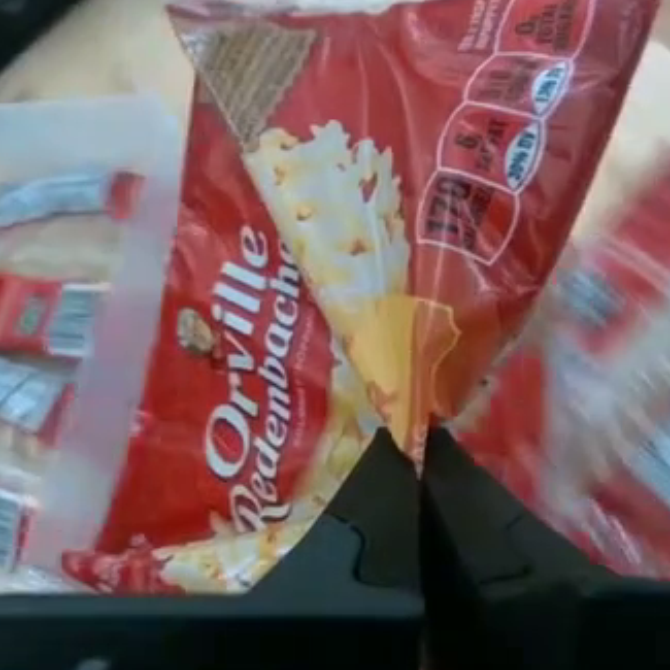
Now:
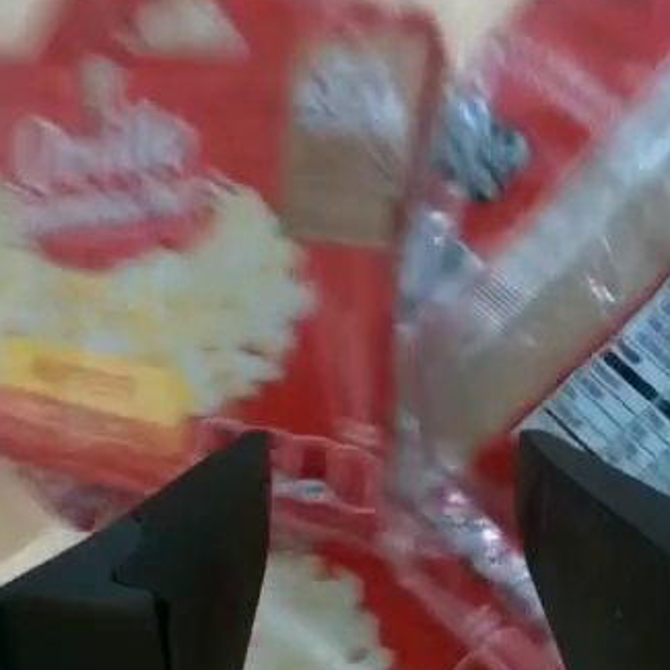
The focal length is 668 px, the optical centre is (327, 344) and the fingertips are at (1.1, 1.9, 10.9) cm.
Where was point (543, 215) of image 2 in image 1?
[636, 337]
